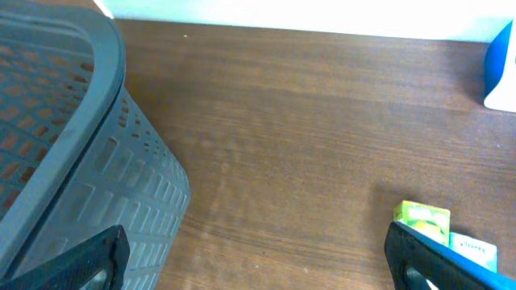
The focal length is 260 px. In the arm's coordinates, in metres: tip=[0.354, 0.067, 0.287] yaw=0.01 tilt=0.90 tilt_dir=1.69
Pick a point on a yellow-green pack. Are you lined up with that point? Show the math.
Yellow-green pack: pixel (425, 217)
Going straight down, the gripper lands at: (286, 261)
Gap right in the picture ≈ 0.174 m
Gap up in the picture ≈ 0.046 m
Picture right, in the arm's axes = (cos(yaw), sin(yaw)) = (cos(0.01), sin(0.01)) = (1.000, 0.010)
Picture up, in the arm's axes = (-sin(yaw), cos(yaw)) = (-0.010, 1.000)
Move = gap right × picture right + gap up × picture up = 0.174 × (1.000, 0.010) + 0.046 × (-0.010, 1.000) = (0.174, 0.048) m
Goal = tip + move = (0.354, 0.067) + (0.174, 0.048) = (0.528, 0.115) m
Length of the move = √(0.174² + 0.048²) = 0.180 m
Lined up (within 0.02 m)? 0.180 ≥ 0.02, so no
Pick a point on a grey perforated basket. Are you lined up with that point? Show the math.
Grey perforated basket: pixel (93, 176)
Going straight down, the gripper lands at: (286, 261)
Gap right in the picture ≈ -0.119 m
Gap up in the picture ≈ 0.045 m
Picture right, in the arm's axes = (cos(yaw), sin(yaw)) = (cos(0.01), sin(0.01)) = (1.000, 0.010)
Picture up, in the arm's axes = (-sin(yaw), cos(yaw)) = (-0.010, 1.000)
Move = gap right × picture right + gap up × picture up = -0.119 × (1.000, 0.010) + 0.045 × (-0.010, 1.000) = (-0.119, 0.044) m
Goal = tip + move = (0.354, 0.067) + (-0.119, 0.044) = (0.235, 0.111) m
Length of the move = √((-0.119)² + 0.044²) = 0.127 m
Lined up (within 0.02 m)? 0.127 ≥ 0.02, so no
